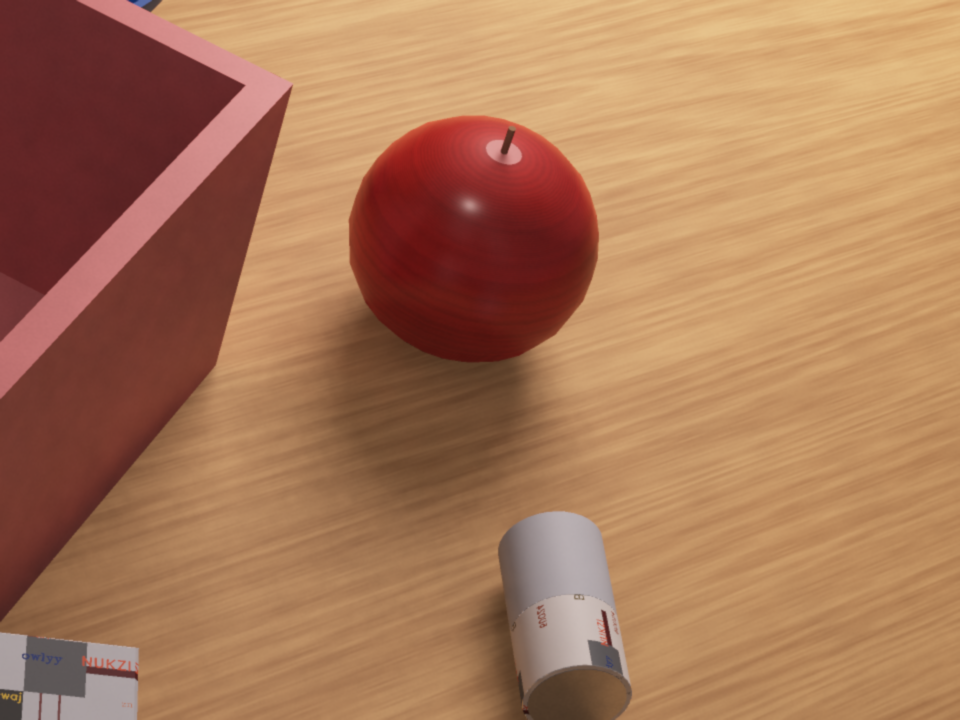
**is the camera less than 170 centimeters away from the battery near <563, 619>
Reply YES or NO.**
YES

**Let me check the distance from the spot at pixel <465, 534> to the battery near <563, 619>. Tell me briefly.**
That's roughly 6.9 centimeters.

**What is the distance between the camera and the spot at pixel <389, 267>? Tell me briefly.**
I'd say 87.0 centimeters.

